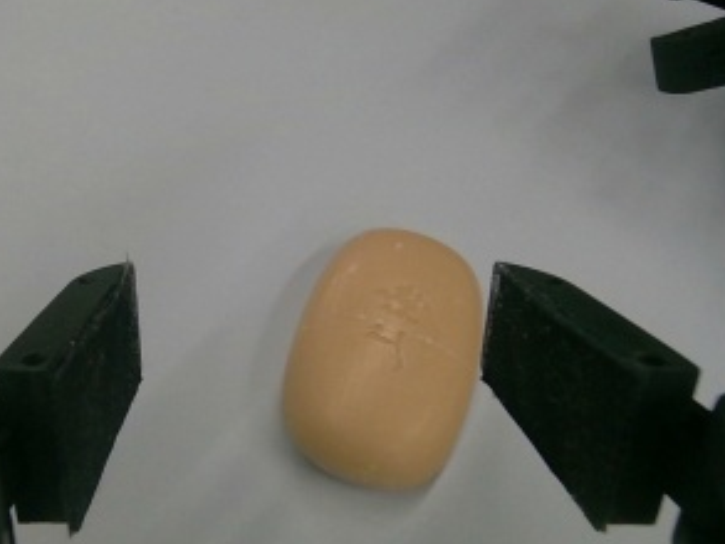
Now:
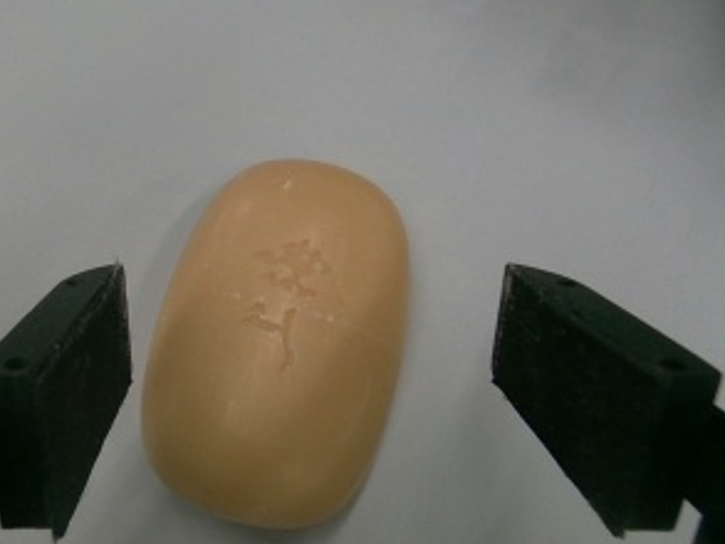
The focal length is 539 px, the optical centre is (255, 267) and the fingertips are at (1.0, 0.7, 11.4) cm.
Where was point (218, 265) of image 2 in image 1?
[347, 295]
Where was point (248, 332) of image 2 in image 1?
[371, 343]
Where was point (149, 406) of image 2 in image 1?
[290, 387]
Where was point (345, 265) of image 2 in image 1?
[440, 306]
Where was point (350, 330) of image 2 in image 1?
[442, 350]
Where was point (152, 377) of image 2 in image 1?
[292, 367]
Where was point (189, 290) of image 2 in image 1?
[324, 309]
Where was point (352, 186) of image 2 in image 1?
[443, 252]
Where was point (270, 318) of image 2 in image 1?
[386, 335]
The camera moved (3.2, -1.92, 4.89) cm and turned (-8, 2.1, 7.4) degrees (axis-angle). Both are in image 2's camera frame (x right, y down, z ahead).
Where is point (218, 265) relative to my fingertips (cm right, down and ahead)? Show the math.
Same point in image 1: (347, 295)
Lens distortion: small
Without the rotation = (347, 295) rotated by (8, -2.1, -7.4) degrees = (325, 209)
Disparity in x = 325 - 218 = 107 px
Pixels from centre = 325 - 255 = 70 px
Depth = (focal length * move right - pixels from centre * move ahead) / disparity = (539 * 3.2 - 70 * 4.89) / 107 = (1724.8 - 342.3) / 107 = 1382.5 / 107 = 12.9 cm
Right of the camera = (x - centre x) * depth / focal length = (218 - 255) * 12.9 / 539 = -0.9 cm
Down from the camera = (y - centre y) * depth / focal length = (265 - 267) * 12.9 / 539 = 0.0 cm
Offset = (right, down, depth) - fingertips = (-0.9, 0.0, 12.9) - (1.0, 0.7, 11.4) = (-1.9, -0.7, 1.5) cm
Between the fingers? no
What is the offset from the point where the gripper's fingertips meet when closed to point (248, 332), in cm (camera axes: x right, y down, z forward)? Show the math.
Same point in image 1: (371, 343)
Lens distortion: small
Without the rotation = (371, 343) rotated by (8, -2.1, -7.4) degrees = (354, 253)
Disparity in x = 354 - 248 = 106 px
Pixels from centre = 354 - 255 = 99 px
Depth = (focal length * move right - pixels from centre * move ahead) / disparity = (539 * 3.2 - 99 * 4.89) / 106 = (1724.8 - 484.11) / 106 = 1240.69 / 106 = 11.7 cm
Right of the camera = (x - centre x) * depth / focal length = (248 - 255) * 11.7 / 539 = -0.2 cm
Down from the camera = (y - centre y) * depth / focal length = (332 - 267) * 11.7 / 539 = 1.4 cm
Offset = (right, down, depth) - fingertips = (-0.2, 1.4, 11.7) - (1.0, 0.7, 11.4) = (-1.2, 0.7, 0.3) cm
Between the fingers? yes
